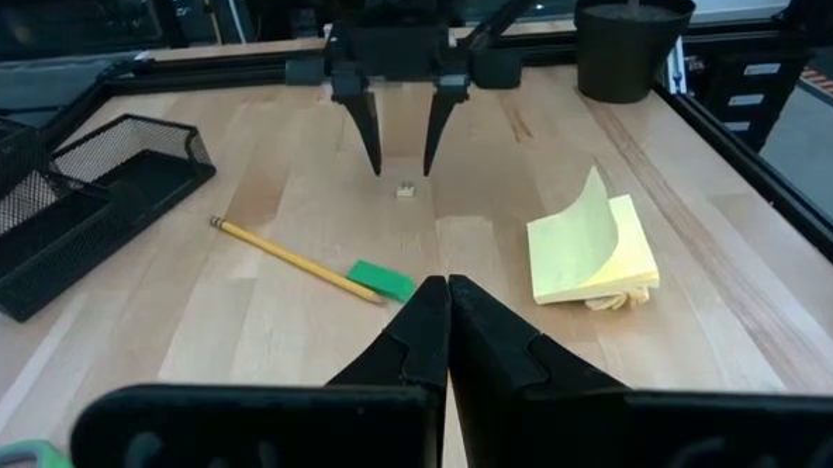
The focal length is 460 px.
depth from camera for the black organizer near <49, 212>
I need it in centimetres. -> 38.6 cm
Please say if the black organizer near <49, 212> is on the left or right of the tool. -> left
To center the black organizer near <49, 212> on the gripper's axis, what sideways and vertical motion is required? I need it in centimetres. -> left 31.3 cm and down 7.1 cm
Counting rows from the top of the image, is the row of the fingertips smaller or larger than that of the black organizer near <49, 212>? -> larger
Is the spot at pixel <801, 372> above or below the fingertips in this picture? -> below
